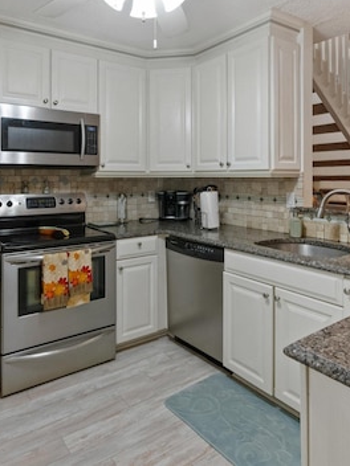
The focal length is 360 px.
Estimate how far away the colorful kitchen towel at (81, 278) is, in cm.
224.7
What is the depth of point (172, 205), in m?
3.242
